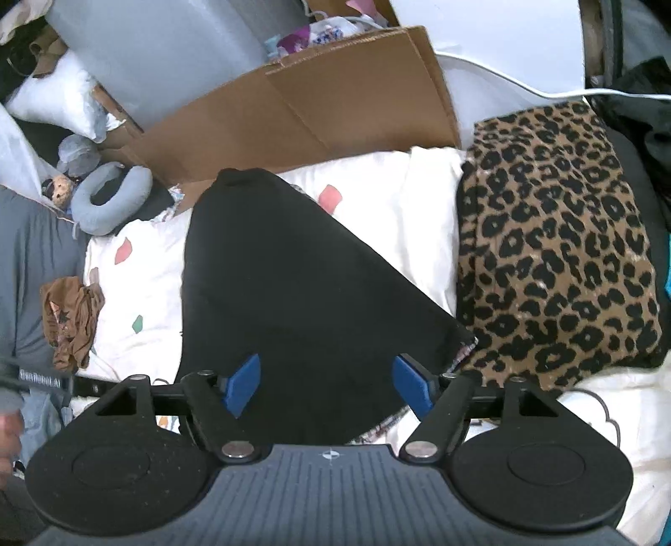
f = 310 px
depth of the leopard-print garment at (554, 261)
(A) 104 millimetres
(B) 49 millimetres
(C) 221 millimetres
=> (C)
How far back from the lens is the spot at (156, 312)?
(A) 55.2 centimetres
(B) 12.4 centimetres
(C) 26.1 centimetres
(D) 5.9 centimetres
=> (A)
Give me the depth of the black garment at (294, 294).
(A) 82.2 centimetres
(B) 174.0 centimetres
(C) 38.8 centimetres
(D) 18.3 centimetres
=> (C)
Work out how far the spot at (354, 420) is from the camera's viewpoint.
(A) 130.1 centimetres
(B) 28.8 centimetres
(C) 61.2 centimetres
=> (B)
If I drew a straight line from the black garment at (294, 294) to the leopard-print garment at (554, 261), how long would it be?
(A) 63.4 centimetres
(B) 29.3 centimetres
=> (B)
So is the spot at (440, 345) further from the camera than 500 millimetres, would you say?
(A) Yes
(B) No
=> (B)
